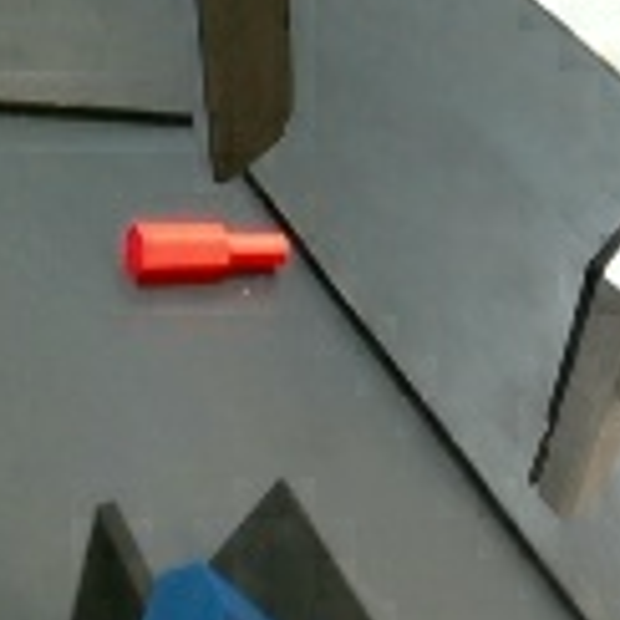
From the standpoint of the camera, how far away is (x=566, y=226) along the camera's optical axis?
1.536 ft

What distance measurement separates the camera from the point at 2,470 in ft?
1.010

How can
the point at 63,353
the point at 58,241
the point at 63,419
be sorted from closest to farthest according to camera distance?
1. the point at 63,419
2. the point at 63,353
3. the point at 58,241

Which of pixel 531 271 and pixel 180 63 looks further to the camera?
pixel 180 63

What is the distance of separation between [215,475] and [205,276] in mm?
119

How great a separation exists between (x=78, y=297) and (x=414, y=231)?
205mm

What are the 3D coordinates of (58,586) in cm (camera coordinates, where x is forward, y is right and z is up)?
(28.2, -9.0, -7.5)

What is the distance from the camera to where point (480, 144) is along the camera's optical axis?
0.506 metres

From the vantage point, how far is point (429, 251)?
486 mm

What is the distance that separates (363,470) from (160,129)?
24.8cm

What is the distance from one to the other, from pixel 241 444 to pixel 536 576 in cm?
16.0

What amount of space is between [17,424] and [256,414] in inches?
4.50

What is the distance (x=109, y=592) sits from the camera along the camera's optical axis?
245 millimetres

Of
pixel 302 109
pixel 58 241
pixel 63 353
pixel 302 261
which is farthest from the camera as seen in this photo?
pixel 302 109

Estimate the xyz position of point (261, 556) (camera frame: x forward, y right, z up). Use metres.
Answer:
(0.300, -0.018, -0.071)

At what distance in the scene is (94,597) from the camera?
0.833 ft

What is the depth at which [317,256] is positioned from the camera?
507mm

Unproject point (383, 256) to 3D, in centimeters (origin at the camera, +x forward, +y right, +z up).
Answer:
(49.4, 4.6, 2.3)

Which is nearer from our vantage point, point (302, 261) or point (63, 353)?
point (63, 353)

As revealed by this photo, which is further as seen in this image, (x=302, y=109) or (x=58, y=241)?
(x=302, y=109)

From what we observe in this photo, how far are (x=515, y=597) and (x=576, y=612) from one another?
0.121 ft

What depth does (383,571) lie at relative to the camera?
35.5cm

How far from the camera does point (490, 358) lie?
44.8 cm
